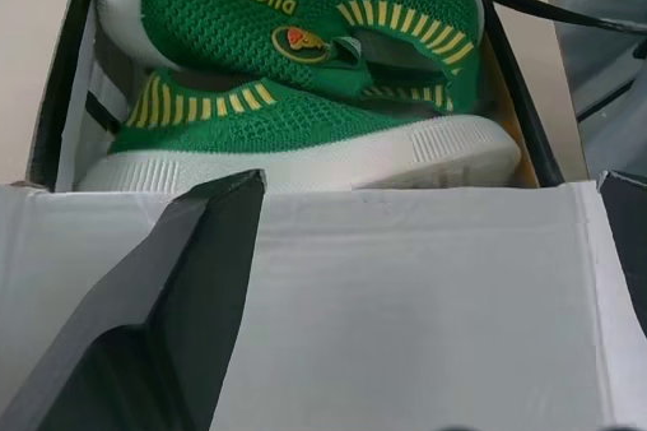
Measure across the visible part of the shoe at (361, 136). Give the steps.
Physical size ≈ 14.6 cm
Edges: (121, 130), (512, 140)
Apparent size = √((512 - 121)² + (140 - 130)²) = 391 px
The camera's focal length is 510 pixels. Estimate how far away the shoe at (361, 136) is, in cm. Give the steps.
Depth = focal length × physical size / apparent size = 510 × 14.6 / 391 = 19.0 cm
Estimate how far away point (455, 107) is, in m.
0.222
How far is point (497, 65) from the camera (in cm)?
22.7
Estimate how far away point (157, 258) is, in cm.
6.7
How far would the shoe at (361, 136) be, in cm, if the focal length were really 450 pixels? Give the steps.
Depth = focal length × physical size / apparent size = 450 × 14.6 / 391 = 16.8 cm
